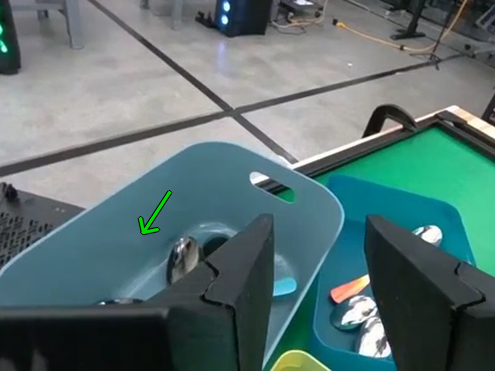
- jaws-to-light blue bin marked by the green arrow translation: 154 mm left, 135 mm down, 233 mm forward.
